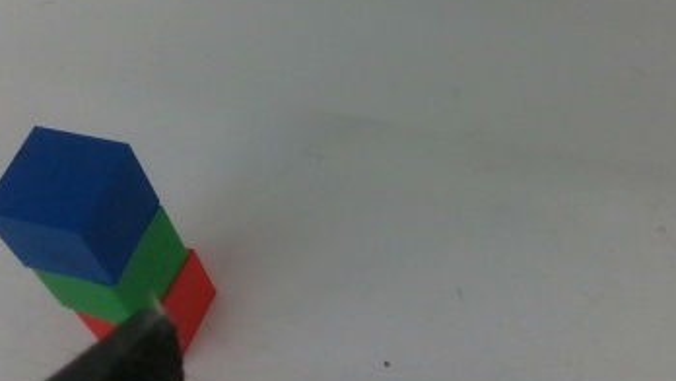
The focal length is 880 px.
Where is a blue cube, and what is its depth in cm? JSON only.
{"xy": [72, 203], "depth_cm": 39.1}
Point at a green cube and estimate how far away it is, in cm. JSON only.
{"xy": [105, 302], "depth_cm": 43.8}
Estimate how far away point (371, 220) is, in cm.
55.3
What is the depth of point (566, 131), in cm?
58.9
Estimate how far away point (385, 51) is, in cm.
64.6
